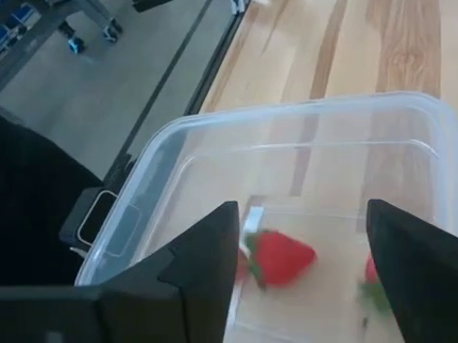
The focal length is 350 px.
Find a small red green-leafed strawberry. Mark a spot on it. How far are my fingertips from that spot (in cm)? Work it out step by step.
Where the fingertips would meet: pixel (305, 212), depth ≈ 10.9 cm
Small red green-leafed strawberry: pixel (283, 257), depth ≈ 21.4 cm
Forward = object depth − fingertip depth = 21.4 − 10.9 = 10.5 cm
Right of the fingertips ≈ -0.4 cm
Down from the fingertips ≈ 4.6 cm
Straight-line distance = √(forward² + right² + down²) = √(10.5² + (-0.4)² + 4.6²) = 11.5 cm
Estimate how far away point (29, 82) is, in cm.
351.6
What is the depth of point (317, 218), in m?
0.230
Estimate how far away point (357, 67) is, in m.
0.297
